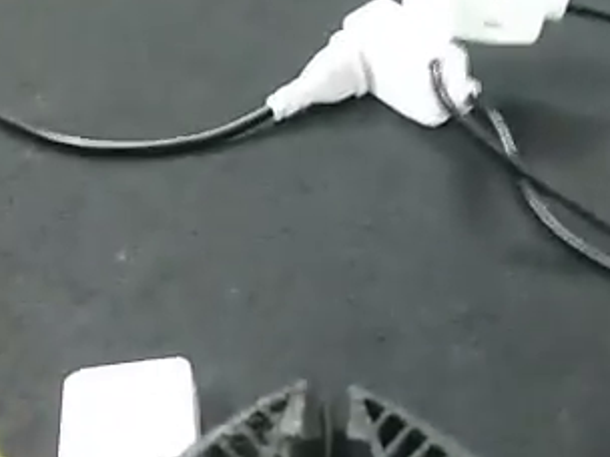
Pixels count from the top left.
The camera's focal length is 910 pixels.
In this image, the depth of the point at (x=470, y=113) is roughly 30.8 cm.
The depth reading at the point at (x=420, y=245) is 27.3 cm.
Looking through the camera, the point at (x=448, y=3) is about 30.8 cm away.
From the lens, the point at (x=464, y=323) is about 25.2 cm away.
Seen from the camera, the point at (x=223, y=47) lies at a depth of 35.2 cm.
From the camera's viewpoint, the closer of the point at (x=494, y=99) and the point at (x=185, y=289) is the point at (x=185, y=289).
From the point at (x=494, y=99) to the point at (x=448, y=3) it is 3.7 cm.
